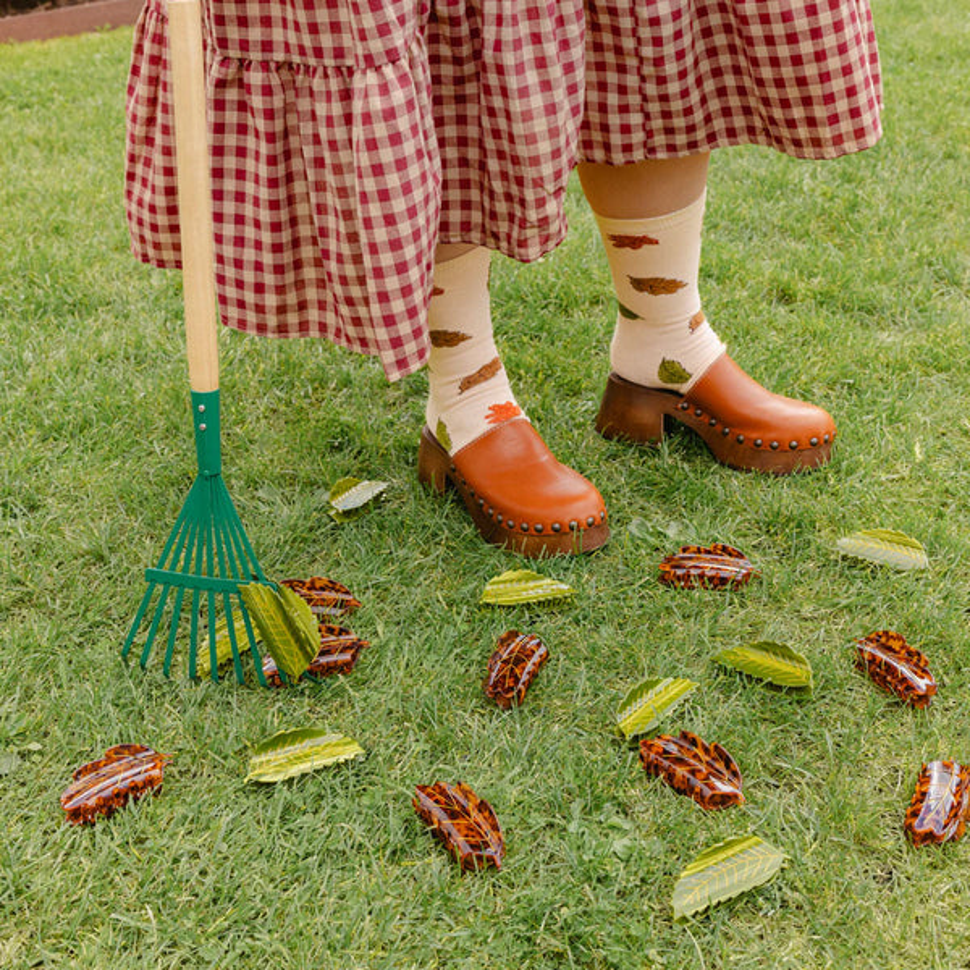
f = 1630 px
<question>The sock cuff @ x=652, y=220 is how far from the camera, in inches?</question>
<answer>I'd say 61.5 inches.</answer>
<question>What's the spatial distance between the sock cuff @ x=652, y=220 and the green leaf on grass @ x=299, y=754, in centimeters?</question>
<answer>Close to 61.5 centimeters.</answer>
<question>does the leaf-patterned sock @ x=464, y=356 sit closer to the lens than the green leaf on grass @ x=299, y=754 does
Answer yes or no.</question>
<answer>No.</answer>
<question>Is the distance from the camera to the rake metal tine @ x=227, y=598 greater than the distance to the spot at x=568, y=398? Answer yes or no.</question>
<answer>No.</answer>
